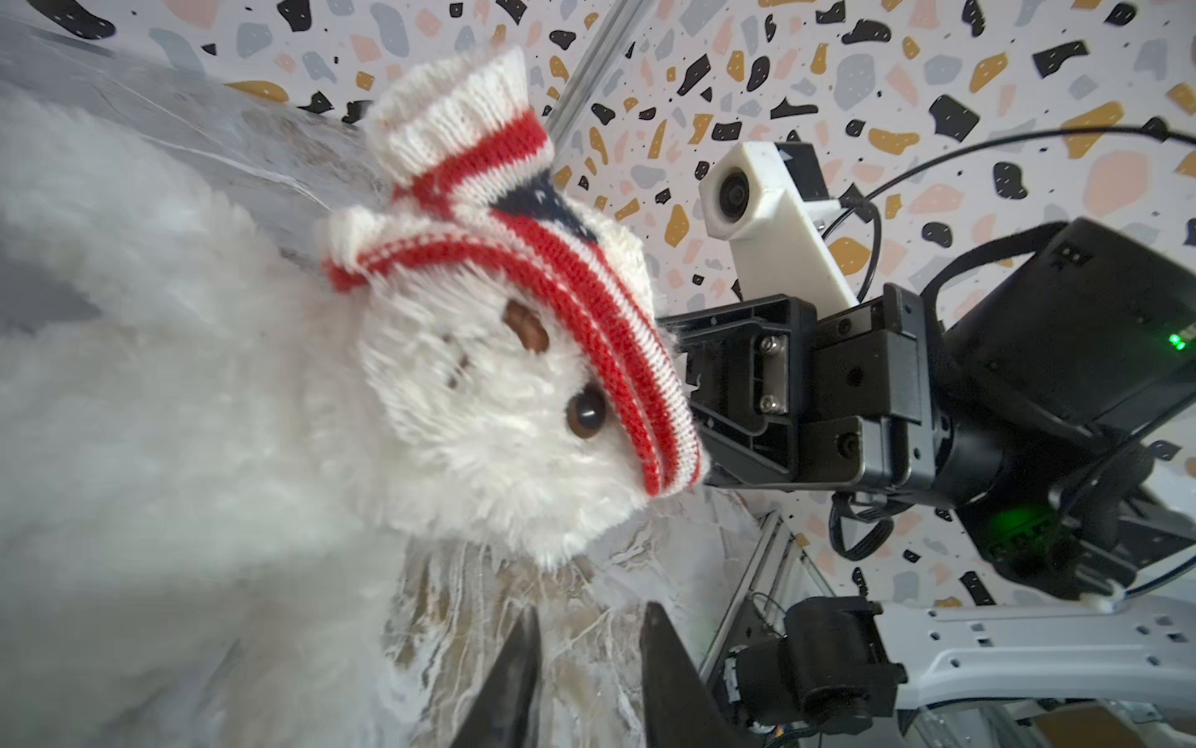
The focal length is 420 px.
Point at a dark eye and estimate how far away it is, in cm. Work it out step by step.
Position in the image: (587, 406)
Edge pixels: (570, 430), (604, 396)
Size in pixels = sqrt((604 - 570)^2 + (430 - 396)^2) = 48 px
Physical size: about 1.3 cm
Distance = focal length * physical size / size in pixels = 420 * 1.3 / 48 = 11.4 cm
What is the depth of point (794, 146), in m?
0.187
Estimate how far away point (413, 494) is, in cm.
11.9
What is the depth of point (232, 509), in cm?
9.9
